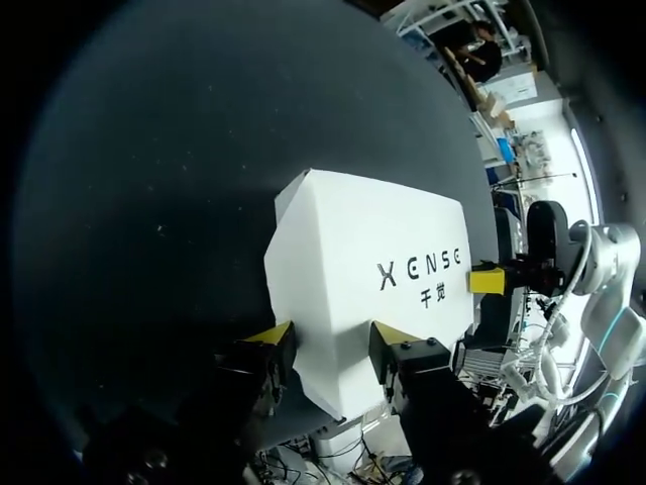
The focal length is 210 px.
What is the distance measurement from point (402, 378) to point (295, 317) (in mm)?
68

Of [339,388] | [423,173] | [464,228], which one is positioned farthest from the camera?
[423,173]

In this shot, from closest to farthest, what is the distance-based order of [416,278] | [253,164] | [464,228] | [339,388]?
[339,388], [253,164], [416,278], [464,228]

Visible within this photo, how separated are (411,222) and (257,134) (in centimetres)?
12.4

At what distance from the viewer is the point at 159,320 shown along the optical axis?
8.2cm

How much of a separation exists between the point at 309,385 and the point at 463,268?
0.624 ft

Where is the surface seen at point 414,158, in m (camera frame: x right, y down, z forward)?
(0.101, -0.114, 0.232)

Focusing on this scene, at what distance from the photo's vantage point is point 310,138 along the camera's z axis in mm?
147

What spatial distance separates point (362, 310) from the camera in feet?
0.366

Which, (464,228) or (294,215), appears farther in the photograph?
(464,228)

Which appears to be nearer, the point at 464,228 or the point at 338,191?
the point at 338,191

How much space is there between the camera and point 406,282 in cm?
13.6

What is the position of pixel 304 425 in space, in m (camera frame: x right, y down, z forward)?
(-0.022, 0.138, 0.124)

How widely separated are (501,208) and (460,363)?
1.237 metres

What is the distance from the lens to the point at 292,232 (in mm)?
109

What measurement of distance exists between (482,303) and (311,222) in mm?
1191

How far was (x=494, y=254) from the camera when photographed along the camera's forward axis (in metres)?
0.462

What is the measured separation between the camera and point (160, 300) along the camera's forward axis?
8.4 centimetres

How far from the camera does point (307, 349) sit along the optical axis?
0.113 meters

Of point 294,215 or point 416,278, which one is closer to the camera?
point 294,215

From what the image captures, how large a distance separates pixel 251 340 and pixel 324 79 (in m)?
0.225

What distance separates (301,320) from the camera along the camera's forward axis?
112mm

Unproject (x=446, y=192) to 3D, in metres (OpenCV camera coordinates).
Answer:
(0.172, -0.087, 0.279)
